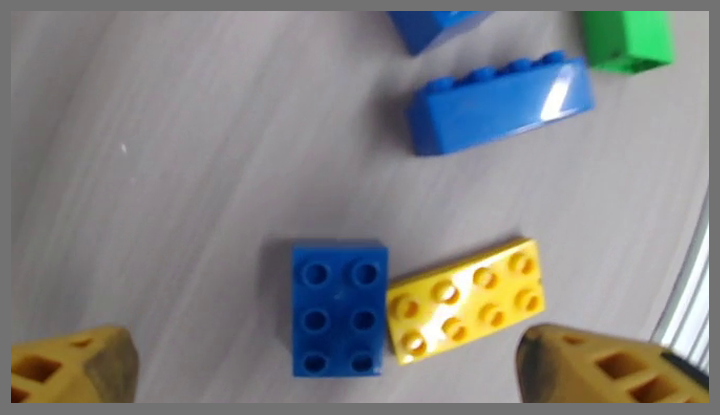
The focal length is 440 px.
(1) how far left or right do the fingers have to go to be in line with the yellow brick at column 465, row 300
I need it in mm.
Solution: 53 millimetres right
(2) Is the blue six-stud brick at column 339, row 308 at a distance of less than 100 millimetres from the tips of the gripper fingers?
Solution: yes
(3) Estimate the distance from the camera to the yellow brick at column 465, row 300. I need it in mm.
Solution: around 151 millimetres
